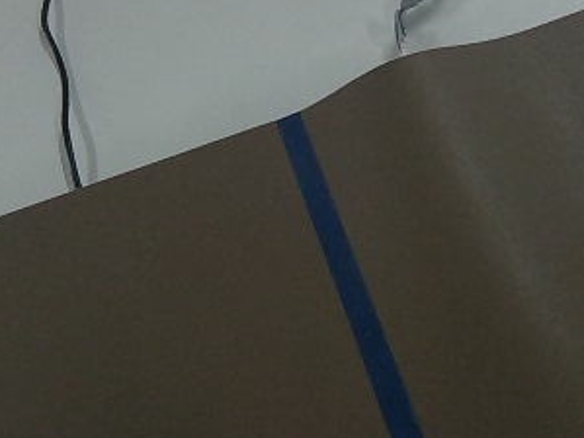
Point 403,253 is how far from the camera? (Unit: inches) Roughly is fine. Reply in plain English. The camera sees point 403,253 at a depth of 13 inches.
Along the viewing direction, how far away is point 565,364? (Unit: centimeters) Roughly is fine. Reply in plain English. Seen from the camera, point 565,364 lies at a depth of 30 centimeters.
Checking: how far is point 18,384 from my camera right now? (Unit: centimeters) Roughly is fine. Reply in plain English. The camera sees point 18,384 at a depth of 33 centimeters.
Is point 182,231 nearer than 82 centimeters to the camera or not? Yes.
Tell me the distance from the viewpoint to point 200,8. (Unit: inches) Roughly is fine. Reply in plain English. The estimated depth of point 200,8 from the camera is 21 inches.
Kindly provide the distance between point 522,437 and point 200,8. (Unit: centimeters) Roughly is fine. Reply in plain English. Straight-line distance, point 522,437 to point 200,8: 34 centimeters.
